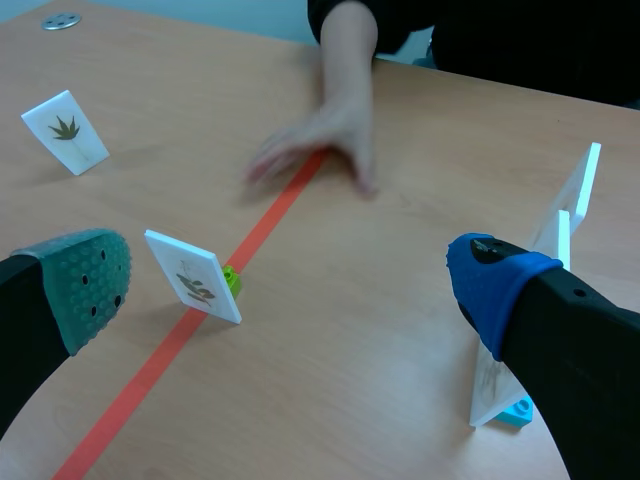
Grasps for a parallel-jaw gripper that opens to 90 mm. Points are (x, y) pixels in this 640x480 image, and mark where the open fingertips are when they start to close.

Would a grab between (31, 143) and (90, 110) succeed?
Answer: Yes

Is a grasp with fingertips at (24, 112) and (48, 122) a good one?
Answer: No

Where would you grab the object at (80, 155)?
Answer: [[26, 146], [93, 107]]

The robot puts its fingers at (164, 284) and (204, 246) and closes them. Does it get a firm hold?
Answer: Yes

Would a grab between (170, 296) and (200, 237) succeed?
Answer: Yes

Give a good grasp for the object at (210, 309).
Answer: [[149, 259], [231, 279]]

